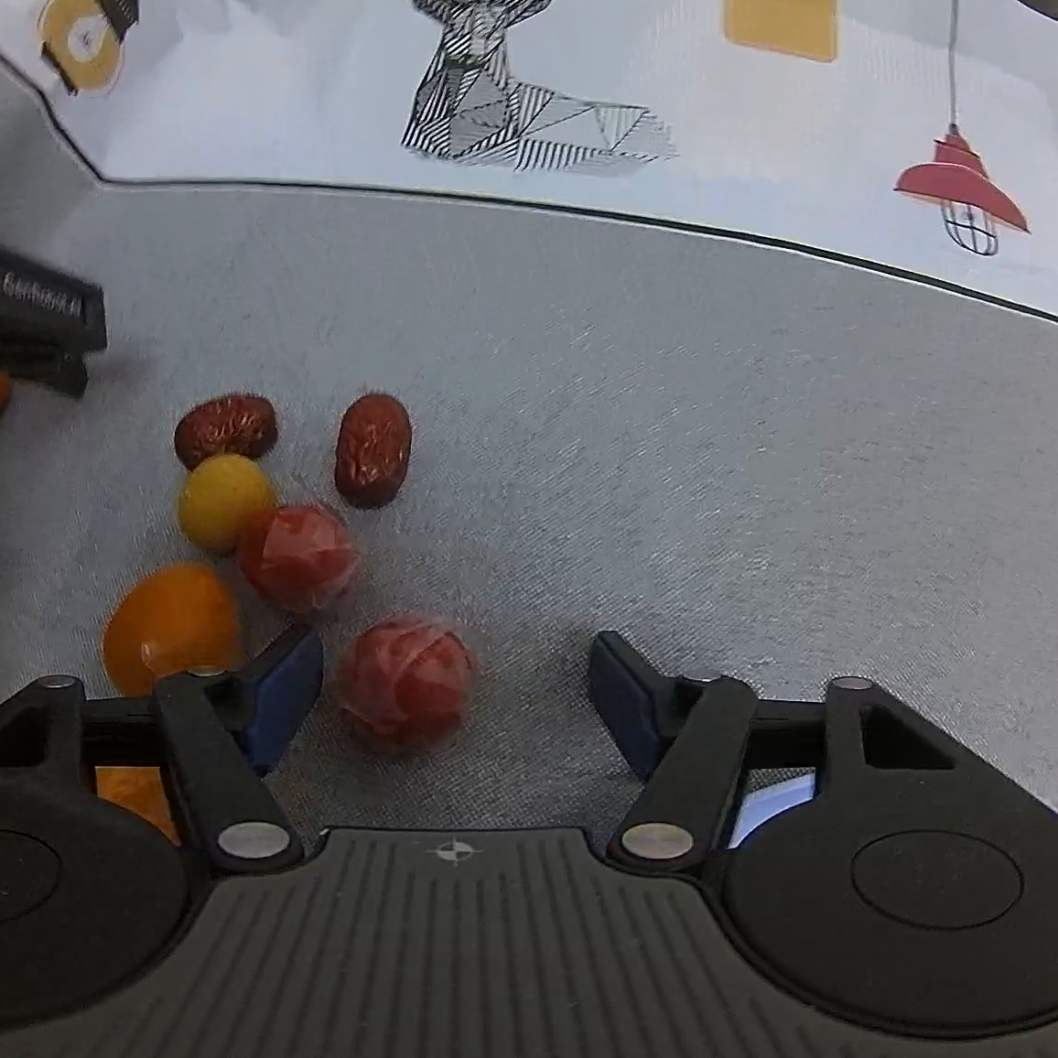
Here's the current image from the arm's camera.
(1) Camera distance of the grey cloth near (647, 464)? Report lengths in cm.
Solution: Roughly 19.7 cm.
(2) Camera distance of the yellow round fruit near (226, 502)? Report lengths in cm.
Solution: Roughly 17.9 cm.
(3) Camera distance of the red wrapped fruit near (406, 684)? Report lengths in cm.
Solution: Roughly 14.4 cm.
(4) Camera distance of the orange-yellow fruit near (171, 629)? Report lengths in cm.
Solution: Roughly 15.2 cm.
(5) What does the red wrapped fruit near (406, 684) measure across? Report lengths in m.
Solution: Something like 0.030 m.
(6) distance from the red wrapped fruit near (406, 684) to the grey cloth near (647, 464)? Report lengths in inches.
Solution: 3.9 in
